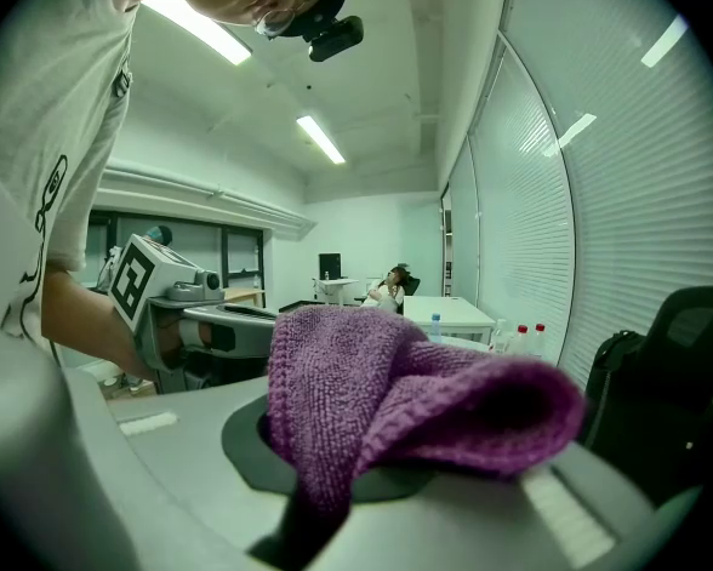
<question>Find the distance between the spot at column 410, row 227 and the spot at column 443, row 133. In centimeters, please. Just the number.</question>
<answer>180.4</answer>
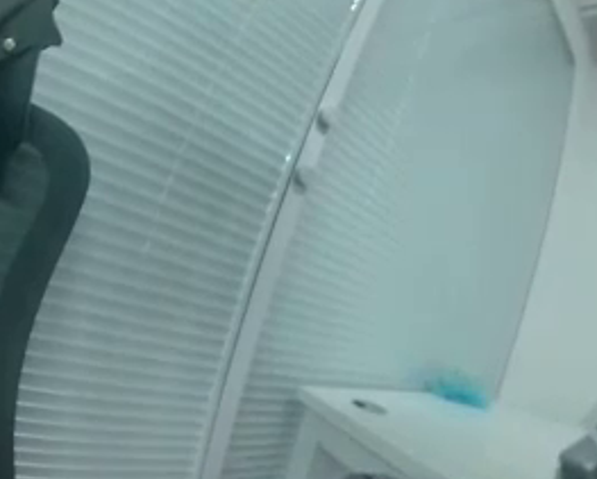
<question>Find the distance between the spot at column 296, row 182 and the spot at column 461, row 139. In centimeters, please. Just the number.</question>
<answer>52.3</answer>
